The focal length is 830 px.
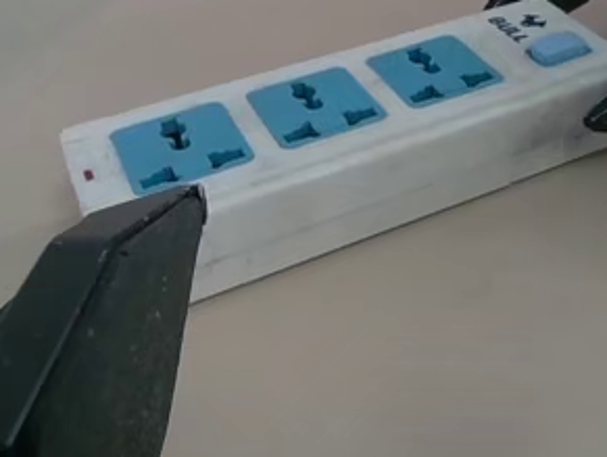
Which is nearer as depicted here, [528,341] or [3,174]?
[528,341]

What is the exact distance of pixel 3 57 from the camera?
1.229ft

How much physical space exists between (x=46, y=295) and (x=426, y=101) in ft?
0.66

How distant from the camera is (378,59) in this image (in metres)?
0.28

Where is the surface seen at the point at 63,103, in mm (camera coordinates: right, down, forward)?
(-94, -50, 337)

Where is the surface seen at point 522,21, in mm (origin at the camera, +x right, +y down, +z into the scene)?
(80, -75, 289)

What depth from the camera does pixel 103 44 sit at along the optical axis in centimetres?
37.5

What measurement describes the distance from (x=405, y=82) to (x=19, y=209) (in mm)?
135

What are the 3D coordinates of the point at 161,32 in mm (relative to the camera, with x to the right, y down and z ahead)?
(-64, -90, 379)

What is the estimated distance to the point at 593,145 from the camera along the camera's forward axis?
0.923ft

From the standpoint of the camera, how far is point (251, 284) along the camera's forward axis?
250 mm

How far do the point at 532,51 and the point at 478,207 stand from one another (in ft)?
0.19

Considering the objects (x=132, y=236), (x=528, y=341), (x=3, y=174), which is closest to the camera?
(x=132, y=236)

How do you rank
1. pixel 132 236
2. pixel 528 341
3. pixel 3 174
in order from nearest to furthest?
pixel 132 236 < pixel 528 341 < pixel 3 174

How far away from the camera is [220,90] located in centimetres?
27.4

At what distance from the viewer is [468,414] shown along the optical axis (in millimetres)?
210

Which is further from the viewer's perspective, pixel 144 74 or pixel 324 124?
pixel 144 74

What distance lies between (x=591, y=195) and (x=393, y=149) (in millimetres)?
74

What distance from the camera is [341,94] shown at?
0.26 meters

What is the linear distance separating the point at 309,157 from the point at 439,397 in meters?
0.08

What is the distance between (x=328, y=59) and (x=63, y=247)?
213 millimetres

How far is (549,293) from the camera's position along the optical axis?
0.776 feet

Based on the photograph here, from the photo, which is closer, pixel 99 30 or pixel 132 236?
pixel 132 236
